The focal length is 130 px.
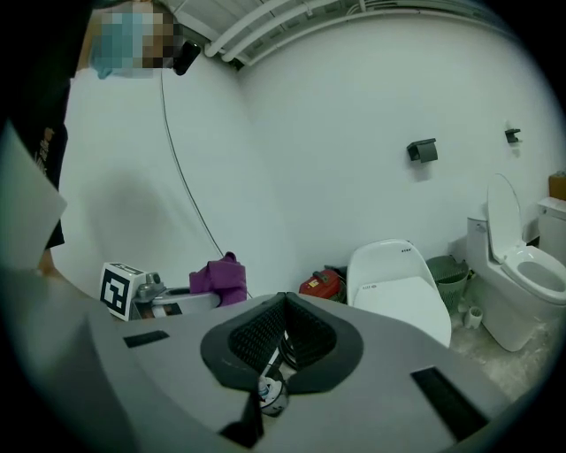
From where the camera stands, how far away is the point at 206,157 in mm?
617

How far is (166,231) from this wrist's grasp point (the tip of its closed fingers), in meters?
0.540

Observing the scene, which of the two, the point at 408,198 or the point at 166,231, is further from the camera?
the point at 408,198

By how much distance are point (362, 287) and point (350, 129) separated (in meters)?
0.991

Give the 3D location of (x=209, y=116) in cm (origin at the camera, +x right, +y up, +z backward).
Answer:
(-49.0, 70.8, -65.4)

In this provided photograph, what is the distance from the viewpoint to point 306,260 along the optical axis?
3.738ft

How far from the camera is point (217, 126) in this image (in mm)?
709

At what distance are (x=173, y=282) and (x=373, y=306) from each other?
2.622 feet

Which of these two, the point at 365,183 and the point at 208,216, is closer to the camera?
the point at 208,216

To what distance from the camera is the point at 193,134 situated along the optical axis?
0.555 m

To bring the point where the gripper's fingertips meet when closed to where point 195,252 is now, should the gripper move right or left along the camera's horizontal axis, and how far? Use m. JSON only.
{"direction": "left", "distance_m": 0.369}

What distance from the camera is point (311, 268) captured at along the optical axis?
1135mm

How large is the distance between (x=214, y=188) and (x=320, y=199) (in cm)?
71.7

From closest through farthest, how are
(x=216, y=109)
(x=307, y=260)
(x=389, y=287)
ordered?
(x=389, y=287), (x=216, y=109), (x=307, y=260)

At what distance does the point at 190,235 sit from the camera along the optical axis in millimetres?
492

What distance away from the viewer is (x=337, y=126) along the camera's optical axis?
31.05 inches

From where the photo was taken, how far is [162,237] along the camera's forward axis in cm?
39.5

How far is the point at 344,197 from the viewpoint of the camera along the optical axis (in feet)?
2.933

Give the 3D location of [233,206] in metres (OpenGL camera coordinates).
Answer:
(-0.291, 0.106, -0.720)

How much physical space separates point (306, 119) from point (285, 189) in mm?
583

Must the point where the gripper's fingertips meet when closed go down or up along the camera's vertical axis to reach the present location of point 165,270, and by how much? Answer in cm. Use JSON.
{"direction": "down", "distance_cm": 11.2}

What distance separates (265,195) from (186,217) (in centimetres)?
61.2

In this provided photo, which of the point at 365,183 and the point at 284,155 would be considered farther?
the point at 284,155

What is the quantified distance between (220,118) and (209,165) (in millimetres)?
445

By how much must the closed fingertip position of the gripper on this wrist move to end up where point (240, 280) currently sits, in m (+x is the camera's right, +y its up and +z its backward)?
(-0.065, -0.039, -0.099)

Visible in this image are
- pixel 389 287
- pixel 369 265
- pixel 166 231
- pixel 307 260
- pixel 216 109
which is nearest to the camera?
pixel 166 231

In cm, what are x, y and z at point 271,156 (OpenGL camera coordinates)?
(-10.8, 58.7, -105.4)
